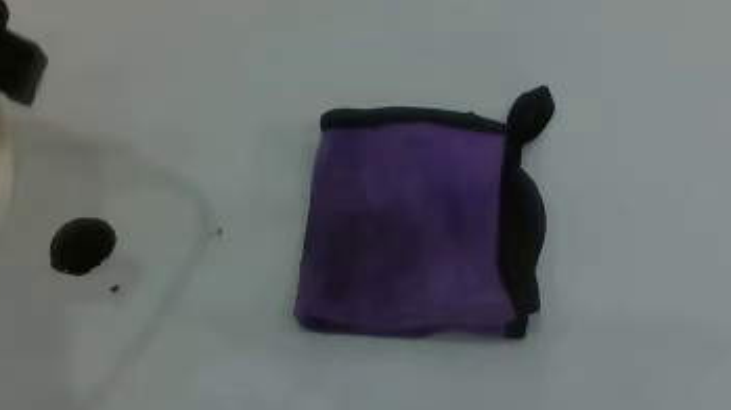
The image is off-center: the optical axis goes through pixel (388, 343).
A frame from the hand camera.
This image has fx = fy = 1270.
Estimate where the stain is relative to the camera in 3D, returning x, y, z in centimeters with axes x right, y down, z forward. [-14.6, -4.7, 61.0]
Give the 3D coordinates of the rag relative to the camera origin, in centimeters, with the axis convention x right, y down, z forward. [1.1, -5.5, 58.6]
